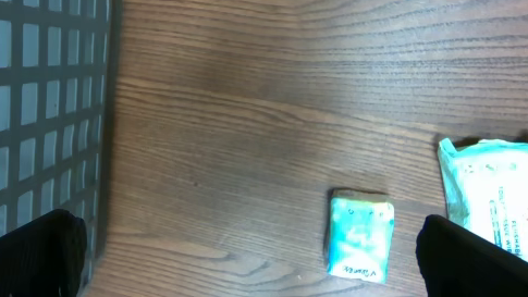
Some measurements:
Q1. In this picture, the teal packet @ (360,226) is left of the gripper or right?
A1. The answer is right.

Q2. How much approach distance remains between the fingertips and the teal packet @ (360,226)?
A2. It's 15.8 centimeters.

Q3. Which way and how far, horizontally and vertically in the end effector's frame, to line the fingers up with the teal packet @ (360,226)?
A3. You'd move 9.9 centimeters to the right and 15.6 centimeters down.

